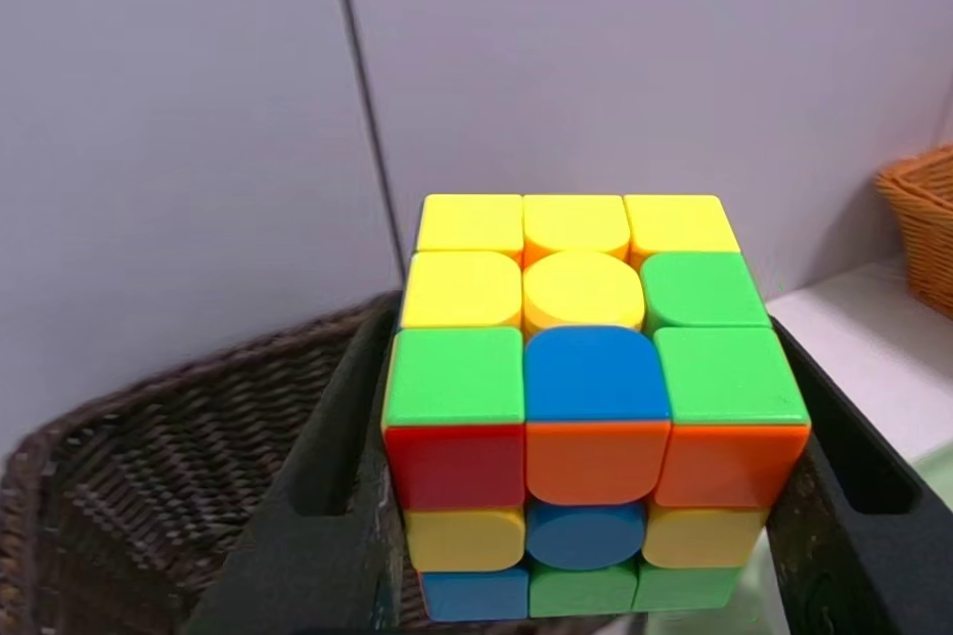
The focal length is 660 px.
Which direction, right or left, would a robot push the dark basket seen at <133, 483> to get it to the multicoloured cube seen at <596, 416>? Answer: Right
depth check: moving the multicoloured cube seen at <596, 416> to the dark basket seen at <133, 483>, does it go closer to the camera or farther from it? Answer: Farther
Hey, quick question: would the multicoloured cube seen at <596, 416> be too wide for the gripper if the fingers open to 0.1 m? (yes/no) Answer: No
